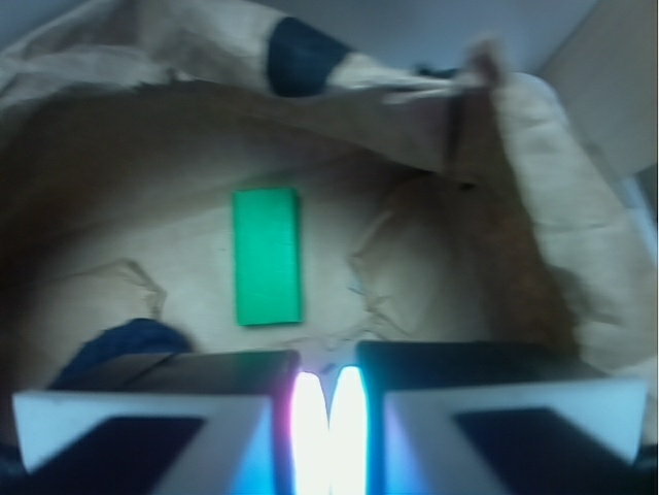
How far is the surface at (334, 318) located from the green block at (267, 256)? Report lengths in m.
0.046 m.
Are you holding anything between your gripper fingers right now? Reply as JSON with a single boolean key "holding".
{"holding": false}
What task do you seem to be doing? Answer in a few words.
Reaching into crumpled paper to pick something
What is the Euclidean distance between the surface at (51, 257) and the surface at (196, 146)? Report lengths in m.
0.095 m.
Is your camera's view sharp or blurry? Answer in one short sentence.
The view is rather blurry, especially around the gripper and the edges.
